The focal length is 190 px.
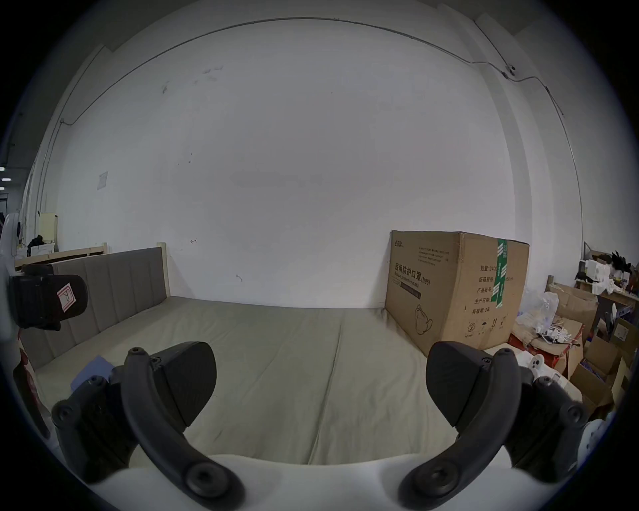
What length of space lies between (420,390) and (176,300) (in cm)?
139.4

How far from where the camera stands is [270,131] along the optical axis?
987 millimetres

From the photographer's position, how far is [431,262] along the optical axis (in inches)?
26.61

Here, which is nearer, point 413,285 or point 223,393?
point 223,393

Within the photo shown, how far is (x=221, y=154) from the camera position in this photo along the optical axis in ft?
3.25

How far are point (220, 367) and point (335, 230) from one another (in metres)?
0.89

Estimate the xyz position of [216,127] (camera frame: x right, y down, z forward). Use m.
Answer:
(-0.695, -0.866, 0.960)

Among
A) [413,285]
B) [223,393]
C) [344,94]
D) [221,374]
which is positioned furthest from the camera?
[344,94]

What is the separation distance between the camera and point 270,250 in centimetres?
108.1

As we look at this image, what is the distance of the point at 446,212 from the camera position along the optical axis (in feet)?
3.55

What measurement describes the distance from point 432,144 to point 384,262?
35.64 inches

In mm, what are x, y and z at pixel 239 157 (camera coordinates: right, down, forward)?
(-491, -605, 1001)

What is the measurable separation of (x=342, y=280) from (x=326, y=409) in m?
0.78

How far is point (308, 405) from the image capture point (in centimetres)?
40.1

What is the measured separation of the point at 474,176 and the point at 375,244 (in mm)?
1017

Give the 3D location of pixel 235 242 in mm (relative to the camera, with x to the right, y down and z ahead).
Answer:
(-508, -79, 1066)

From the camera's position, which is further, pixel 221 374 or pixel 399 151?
pixel 399 151

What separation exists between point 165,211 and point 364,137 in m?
1.43

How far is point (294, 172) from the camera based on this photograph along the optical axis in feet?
3.38

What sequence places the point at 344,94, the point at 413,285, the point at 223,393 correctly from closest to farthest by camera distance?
the point at 223,393
the point at 413,285
the point at 344,94

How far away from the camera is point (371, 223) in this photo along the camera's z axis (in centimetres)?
108.4

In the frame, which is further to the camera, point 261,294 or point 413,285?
point 261,294

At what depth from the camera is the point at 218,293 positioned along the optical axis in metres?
1.10
